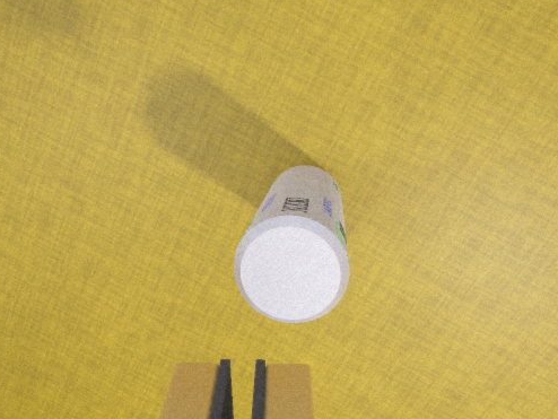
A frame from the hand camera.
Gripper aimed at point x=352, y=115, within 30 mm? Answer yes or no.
no

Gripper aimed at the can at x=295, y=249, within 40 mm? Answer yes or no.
yes

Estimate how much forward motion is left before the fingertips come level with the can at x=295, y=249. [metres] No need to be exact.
0.08

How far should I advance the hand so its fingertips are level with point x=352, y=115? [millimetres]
220

